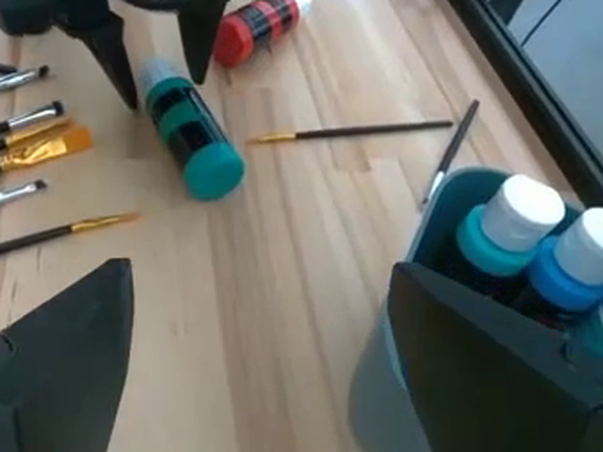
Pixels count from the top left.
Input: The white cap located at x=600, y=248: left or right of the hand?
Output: right
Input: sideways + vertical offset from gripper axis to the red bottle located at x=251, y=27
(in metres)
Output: right 0.013 metres; up 0.044 metres
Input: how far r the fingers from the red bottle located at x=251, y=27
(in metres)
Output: 0.341 metres
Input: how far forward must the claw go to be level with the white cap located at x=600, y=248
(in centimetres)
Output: 11.7 centimetres
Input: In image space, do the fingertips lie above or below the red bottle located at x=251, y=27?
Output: below
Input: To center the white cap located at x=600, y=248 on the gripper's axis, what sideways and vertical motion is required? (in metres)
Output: right 0.143 metres; down 0.034 metres
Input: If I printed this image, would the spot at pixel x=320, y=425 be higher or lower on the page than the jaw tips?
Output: lower
